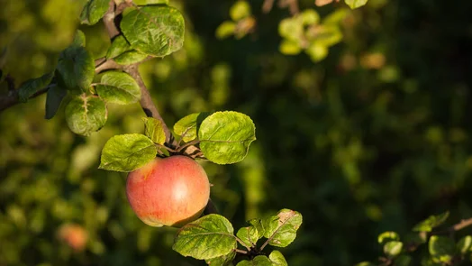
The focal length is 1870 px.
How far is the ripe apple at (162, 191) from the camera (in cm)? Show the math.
Opposite edges: (126, 190), (210, 190)
Real span: about 6.7 cm
Span in the image = 210 - 126 = 84 px
Depth = focal length * real span / span in the image = 1870 * 6.7 / 84 = 149.2 cm
